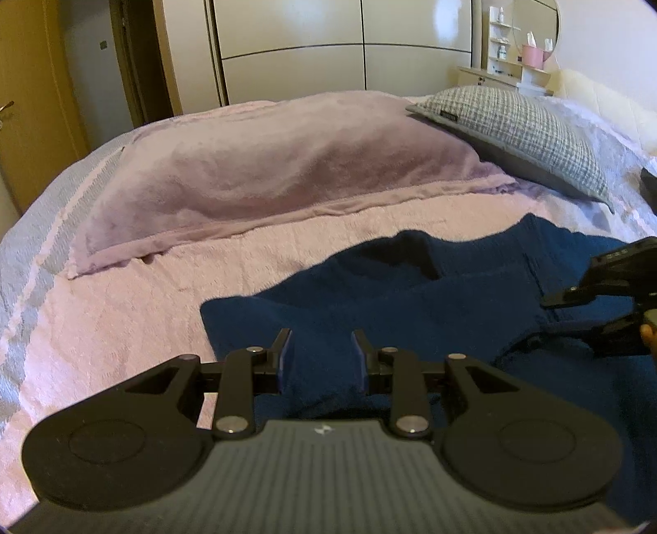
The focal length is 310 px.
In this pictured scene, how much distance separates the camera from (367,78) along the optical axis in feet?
5.503

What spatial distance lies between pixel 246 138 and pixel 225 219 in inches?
5.32

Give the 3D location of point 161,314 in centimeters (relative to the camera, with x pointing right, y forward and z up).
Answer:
(-18.9, 31.2, -5.4)

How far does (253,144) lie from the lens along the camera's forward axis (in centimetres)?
42.7

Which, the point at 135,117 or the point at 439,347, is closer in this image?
the point at 439,347

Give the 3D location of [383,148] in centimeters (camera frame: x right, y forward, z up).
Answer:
(8.5, 44.9, 18.3)

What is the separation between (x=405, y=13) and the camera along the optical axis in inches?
55.63

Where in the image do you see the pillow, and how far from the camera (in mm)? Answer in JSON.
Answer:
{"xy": [523, 130], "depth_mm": 426}

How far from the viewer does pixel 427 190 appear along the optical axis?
0.471 metres

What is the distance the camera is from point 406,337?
24.9 centimetres

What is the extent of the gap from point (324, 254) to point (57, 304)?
0.387m

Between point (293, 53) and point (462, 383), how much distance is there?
1.949 meters

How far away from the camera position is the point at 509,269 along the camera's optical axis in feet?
0.979

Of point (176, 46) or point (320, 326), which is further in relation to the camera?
point (176, 46)

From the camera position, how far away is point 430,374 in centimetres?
9.1

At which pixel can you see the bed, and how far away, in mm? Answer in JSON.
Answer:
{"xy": [122, 328], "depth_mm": 293}

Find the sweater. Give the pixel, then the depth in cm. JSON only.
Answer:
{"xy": [411, 304], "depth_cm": 27.4}

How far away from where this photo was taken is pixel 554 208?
435 millimetres

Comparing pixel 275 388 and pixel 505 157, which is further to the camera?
pixel 505 157

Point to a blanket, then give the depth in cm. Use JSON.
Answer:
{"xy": [267, 180], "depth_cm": 41.3}

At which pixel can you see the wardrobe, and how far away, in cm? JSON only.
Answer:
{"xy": [329, 48], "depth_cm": 151.7}

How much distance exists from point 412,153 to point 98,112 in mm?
3296
